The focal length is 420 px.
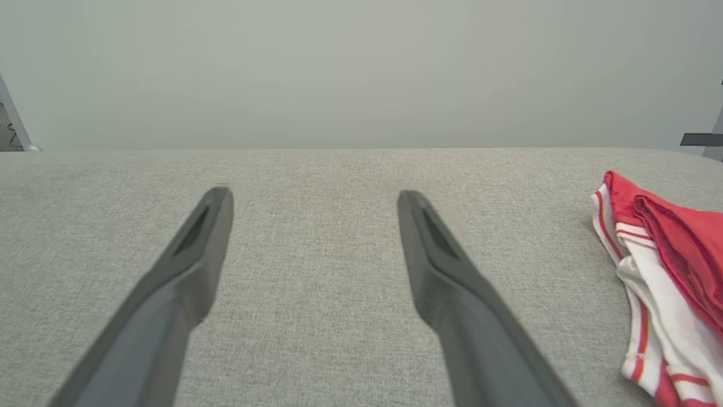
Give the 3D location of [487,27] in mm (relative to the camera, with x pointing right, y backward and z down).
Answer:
(168, -563, -236)

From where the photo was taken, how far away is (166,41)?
60.2 cm

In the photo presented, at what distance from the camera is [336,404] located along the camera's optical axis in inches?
8.55

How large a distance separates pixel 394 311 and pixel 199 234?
0.627 ft

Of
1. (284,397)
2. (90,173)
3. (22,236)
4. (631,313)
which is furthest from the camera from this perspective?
(90,173)

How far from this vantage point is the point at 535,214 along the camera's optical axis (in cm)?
35.1

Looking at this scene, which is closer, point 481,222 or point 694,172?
point 481,222

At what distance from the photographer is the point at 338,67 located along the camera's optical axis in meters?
0.610

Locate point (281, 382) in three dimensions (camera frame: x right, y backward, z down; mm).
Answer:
(-43, -224, 94)

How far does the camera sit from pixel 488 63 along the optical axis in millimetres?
593

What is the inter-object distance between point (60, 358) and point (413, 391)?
20.1cm

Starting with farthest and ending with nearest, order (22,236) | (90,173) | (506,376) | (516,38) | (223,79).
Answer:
(223,79)
(516,38)
(90,173)
(22,236)
(506,376)

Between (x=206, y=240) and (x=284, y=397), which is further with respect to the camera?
(x=284, y=397)

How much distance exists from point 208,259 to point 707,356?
0.857ft

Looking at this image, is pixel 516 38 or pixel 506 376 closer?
pixel 506 376

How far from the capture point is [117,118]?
2.273 ft

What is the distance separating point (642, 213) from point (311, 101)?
465mm

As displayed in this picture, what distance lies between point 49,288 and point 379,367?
0.232 meters

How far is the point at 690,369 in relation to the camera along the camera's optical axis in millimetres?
225

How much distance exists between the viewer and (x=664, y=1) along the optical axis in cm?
53.4

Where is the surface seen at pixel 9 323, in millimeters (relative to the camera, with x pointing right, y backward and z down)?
(-227, -243, 80)

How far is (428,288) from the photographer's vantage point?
0.289ft

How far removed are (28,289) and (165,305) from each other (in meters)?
0.280
